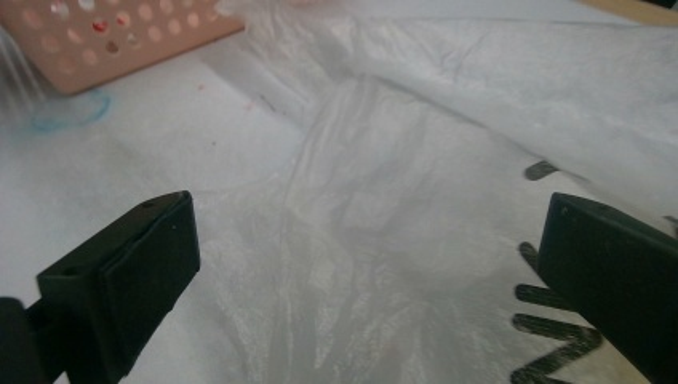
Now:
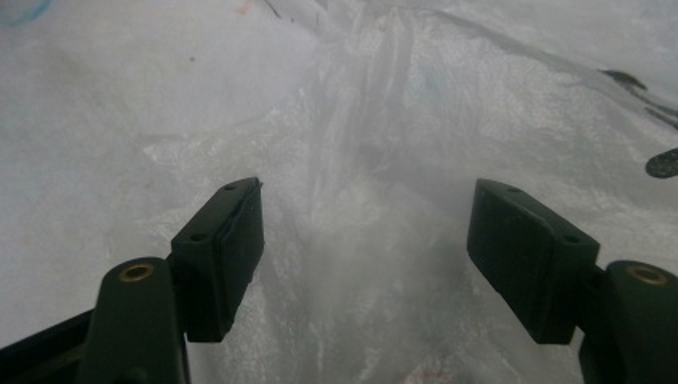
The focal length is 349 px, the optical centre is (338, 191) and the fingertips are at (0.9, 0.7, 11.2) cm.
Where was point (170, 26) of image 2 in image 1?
[196, 121]
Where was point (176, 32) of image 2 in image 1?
[201, 125]
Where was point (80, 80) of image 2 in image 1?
[134, 162]
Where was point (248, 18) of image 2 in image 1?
[252, 113]
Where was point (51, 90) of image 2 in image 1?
[113, 169]
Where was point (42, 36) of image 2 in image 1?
[104, 131]
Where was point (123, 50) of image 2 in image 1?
[164, 139]
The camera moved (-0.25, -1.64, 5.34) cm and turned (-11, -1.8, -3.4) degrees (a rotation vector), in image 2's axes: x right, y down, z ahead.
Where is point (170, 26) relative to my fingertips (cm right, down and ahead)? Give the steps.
Match in image 1: (196, 121)
Lens distortion: small
Without the rotation = (196, 121) rotated by (11, 1.8, 3.4) degrees = (207, 40)
Shift in x = 207 − 170 = 37 px
Pixels from centre = 207 − 338 = -131 px
Depth = (focal length × move right − pixels from centre × move ahead) ÷ shift = (349 × (-0.25) − (-131) × 5.34) ÷ 37 = (-87.25 − (-699.54)) ÷ 37 = 612.29 ÷ 37 = 16.5 cm
Right of the camera ≈ -8.1 cm
Down from the camera ≈ -8.0 cm
From the fingertips = (right, down, depth) − fingertips = (-8.1, -8.0, 16.5) − (0.9, 0.7, 11.2) = (-9.0, -8.7, 5.3) cm
Would the fingertips close on that exact spot? no
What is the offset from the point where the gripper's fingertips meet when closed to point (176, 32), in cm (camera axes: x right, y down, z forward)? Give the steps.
Match in image 1: (201, 125)
Lens distortion: small
Without the rotation = (201, 125) rotated by (11, 1.8, 3.4) degrees = (212, 45)
Shift in x = 212 − 176 = 36 px
Pixels from centre = 212 − 338 = -126 px
Depth = (focal length × move right − pixels from centre × move ahead) ÷ shift = (349 × (-0.25) − (-126) × 5.34) ÷ 36 = (-87.25 − (-672.84)) ÷ 36 = 585.59 ÷ 36 = 16.3 cm
Right of the camera = (x − centre x) × depth ÷ focal length = (176 − 338) × 16.3 ÷ 349 = -7.6 cm
Down from the camera = (y − centre y) × depth ÷ focal length = (32 − 191) × 16.3 ÷ 349 = -7.4 cm
From the fingertips = (right, down, depth) − fingertips = (-7.6, -7.4, 16.3) − (0.9, 0.7, 11.2) = (-8.5, -8.1, 5.1) cm
Would the fingertips close on that exact spot? no
